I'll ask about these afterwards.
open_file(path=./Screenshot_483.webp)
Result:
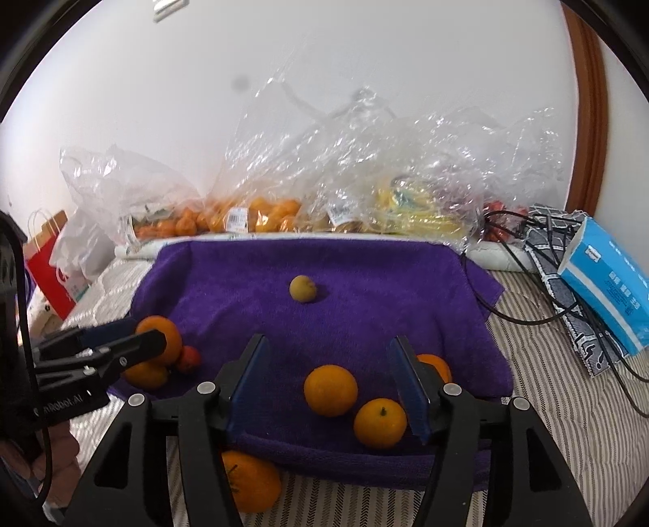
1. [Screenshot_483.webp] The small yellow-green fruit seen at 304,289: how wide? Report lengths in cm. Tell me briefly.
Looks like 2.8 cm.
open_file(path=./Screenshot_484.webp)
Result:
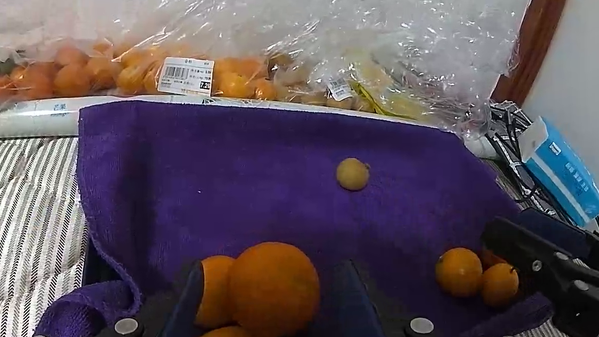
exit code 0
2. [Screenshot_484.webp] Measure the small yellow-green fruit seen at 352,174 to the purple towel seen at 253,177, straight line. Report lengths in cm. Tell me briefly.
About 7.8 cm, straight-line.
